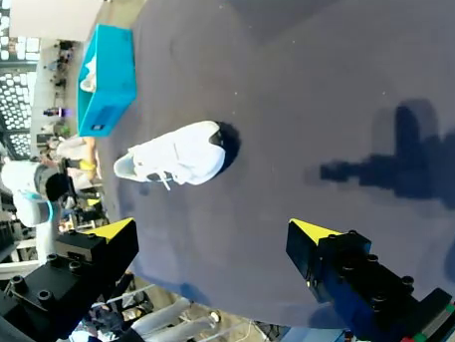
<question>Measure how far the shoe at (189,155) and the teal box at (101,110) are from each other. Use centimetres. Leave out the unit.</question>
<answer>46.8</answer>
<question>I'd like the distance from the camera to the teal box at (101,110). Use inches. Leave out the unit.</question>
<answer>24.8</answer>
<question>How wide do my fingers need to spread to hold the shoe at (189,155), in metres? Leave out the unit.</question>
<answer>0.090</answer>
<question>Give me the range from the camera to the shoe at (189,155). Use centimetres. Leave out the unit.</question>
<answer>34.0</answer>
